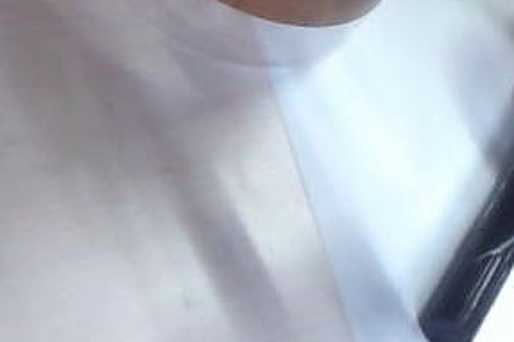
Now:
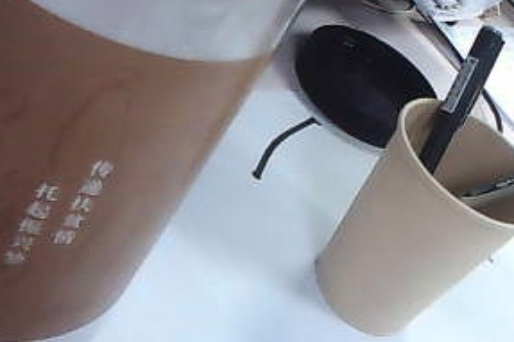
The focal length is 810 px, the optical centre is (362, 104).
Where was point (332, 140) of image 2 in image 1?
out of view
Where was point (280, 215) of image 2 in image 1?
out of view
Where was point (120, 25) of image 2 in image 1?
out of view
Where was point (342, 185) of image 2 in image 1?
out of view
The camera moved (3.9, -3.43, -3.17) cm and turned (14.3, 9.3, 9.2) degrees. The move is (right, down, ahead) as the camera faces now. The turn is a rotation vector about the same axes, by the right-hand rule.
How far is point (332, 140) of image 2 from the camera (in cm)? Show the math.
Same point in image 1: out of view, so can't triangulate
Depth by eye ≈ 47.4 cm
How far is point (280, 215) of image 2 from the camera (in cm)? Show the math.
Same point in image 1: out of view, so can't triangulate
Depth by eye ≈ 40.0 cm
